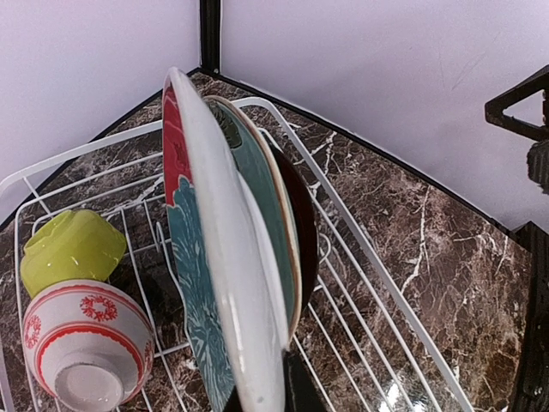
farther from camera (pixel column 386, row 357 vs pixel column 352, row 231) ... pixel column 386, row 357
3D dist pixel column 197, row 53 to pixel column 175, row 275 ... 47cm
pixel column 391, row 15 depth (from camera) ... 34cm
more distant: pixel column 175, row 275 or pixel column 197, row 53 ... pixel column 197, row 53
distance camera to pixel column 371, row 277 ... 32cm
